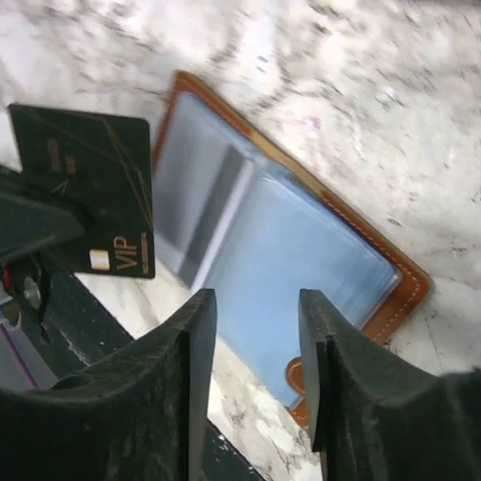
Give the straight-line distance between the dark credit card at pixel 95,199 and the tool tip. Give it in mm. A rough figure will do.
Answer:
approx. 92 millimetres
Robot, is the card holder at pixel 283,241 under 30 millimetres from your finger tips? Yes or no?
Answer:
no
